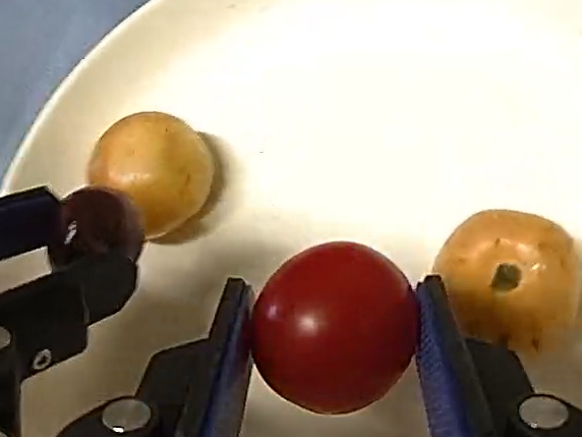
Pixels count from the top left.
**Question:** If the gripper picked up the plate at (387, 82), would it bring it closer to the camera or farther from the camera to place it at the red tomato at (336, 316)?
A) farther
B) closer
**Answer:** B

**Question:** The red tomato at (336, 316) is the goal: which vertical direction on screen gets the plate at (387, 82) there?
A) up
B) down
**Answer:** B

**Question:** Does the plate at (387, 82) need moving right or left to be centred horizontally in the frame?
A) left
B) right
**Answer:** A

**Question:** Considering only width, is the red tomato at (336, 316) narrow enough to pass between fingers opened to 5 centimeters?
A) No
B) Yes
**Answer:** B

